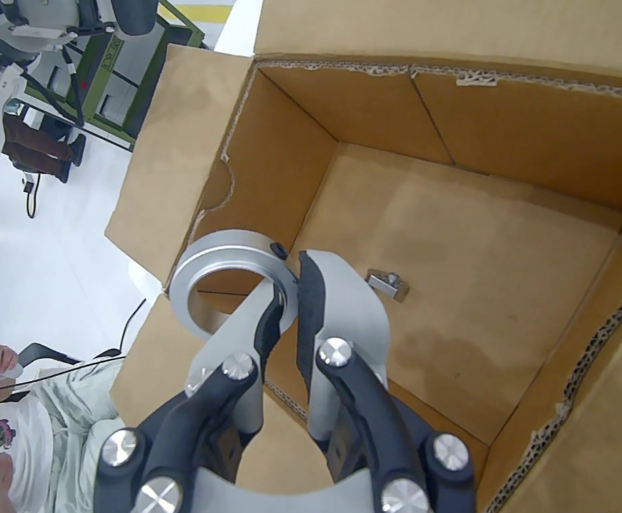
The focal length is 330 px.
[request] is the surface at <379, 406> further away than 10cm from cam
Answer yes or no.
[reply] No
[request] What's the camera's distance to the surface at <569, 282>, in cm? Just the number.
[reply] 26.5
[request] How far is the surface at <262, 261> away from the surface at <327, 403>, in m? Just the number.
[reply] 0.059
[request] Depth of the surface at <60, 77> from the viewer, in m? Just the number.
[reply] 1.439
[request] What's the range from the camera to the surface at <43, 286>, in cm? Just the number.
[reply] 231.6
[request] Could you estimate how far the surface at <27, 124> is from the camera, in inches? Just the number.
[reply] 84.9
